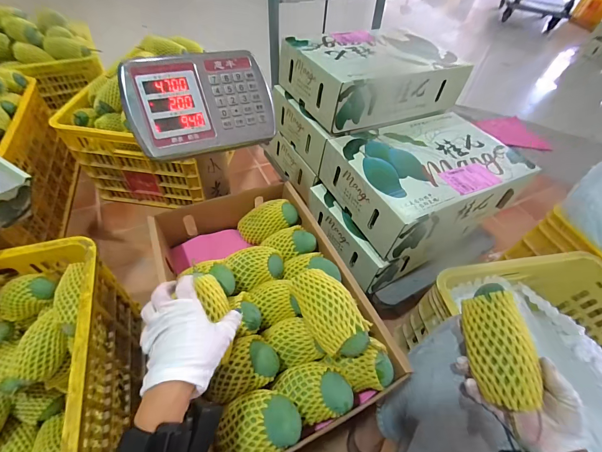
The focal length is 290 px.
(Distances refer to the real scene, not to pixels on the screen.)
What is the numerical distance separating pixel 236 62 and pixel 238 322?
0.454 metres

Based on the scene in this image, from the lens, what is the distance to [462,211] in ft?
2.048

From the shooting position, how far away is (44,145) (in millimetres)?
929

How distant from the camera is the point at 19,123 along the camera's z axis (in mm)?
827

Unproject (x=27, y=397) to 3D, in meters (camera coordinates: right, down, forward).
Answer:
(-0.548, 0.343, 0.576)

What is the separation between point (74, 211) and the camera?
1.022m

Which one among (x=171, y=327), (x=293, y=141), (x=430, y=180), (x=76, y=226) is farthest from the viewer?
(x=76, y=226)

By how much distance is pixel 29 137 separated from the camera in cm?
86.0

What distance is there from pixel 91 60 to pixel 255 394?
4.288ft

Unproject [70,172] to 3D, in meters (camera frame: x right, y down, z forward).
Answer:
(-0.859, -0.198, 1.070)

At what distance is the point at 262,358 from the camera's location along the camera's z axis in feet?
1.263

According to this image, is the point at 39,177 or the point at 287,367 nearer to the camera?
the point at 287,367

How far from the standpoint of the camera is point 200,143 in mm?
498

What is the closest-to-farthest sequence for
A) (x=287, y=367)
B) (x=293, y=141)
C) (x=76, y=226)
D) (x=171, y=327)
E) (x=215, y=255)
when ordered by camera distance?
(x=171, y=327), (x=287, y=367), (x=215, y=255), (x=293, y=141), (x=76, y=226)

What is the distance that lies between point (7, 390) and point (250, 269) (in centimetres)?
48.8

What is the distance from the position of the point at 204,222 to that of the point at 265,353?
315 mm

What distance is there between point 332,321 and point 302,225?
0.760 ft

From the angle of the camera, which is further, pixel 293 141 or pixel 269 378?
pixel 293 141

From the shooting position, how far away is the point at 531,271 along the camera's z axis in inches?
31.67

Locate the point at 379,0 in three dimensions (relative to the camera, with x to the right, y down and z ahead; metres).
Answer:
(0.246, -0.703, 0.897)

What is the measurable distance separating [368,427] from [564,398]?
43.6 centimetres

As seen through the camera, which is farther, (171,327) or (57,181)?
(57,181)

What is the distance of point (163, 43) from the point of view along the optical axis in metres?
0.950
